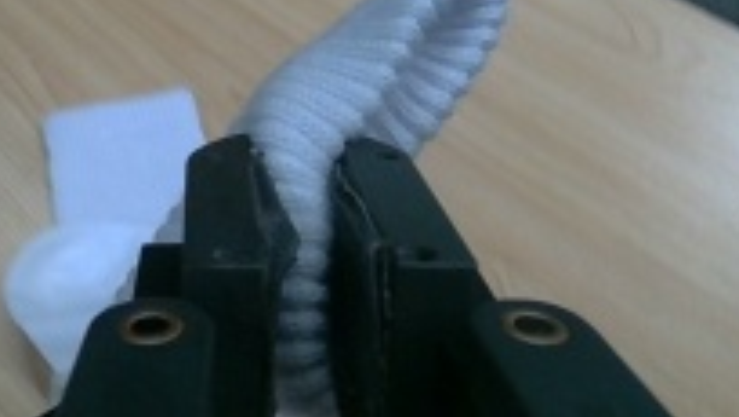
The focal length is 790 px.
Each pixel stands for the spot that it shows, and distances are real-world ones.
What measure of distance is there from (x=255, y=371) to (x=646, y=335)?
28.6 cm

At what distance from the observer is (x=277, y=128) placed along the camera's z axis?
0.373 feet

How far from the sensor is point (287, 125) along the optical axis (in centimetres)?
11.5

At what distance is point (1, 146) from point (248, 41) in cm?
13.0

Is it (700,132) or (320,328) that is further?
(700,132)

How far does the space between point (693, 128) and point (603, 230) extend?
79mm

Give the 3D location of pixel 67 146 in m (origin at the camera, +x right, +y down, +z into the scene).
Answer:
(-0.132, -0.027, 0.328)

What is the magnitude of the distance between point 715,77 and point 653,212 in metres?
0.094

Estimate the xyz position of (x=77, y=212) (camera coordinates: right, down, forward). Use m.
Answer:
(-0.122, 0.002, 0.316)

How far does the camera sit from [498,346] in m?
0.072

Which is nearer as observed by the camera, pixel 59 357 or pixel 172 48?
pixel 59 357

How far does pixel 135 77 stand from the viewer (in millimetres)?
363

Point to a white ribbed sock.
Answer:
[364, 103]

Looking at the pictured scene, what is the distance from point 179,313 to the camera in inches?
2.79

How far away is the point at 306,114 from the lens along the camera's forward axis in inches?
4.68

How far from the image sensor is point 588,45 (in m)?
0.417

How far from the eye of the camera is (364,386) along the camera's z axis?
8.2cm

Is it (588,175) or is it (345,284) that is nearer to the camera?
(345,284)
